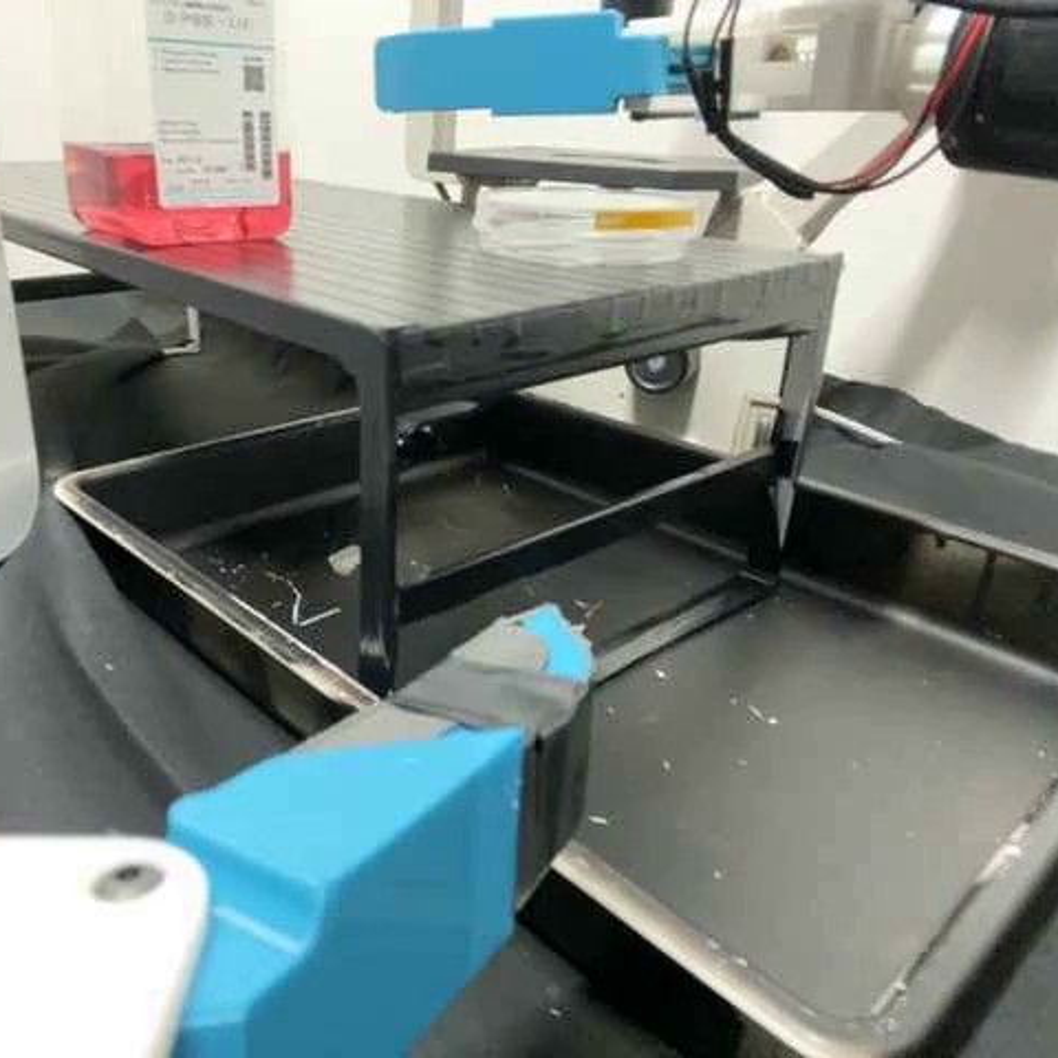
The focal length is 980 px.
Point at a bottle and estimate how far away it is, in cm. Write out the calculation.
Position in the image: (177, 159)
Opposite edges: (62, 126), (282, 111)
Size in the image = √((282 - 62)² + (126 - 111)²) = 221 px
Real size ≈ 8.7 cm
Distance from the camera = focal length × real size / size in the image = 980 × 8.7 / 221 = 38.6 cm
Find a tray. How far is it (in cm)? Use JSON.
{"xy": [843, 787], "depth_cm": 33.0}
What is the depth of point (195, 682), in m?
0.367
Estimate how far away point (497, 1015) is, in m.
0.244
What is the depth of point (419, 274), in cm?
33.1
